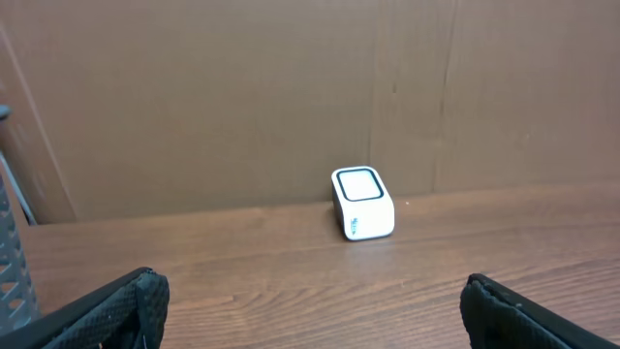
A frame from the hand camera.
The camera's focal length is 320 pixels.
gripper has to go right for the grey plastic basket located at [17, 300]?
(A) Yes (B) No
B
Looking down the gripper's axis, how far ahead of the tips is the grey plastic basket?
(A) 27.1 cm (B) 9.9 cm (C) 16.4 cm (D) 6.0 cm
C
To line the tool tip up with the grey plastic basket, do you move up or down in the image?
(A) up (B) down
B
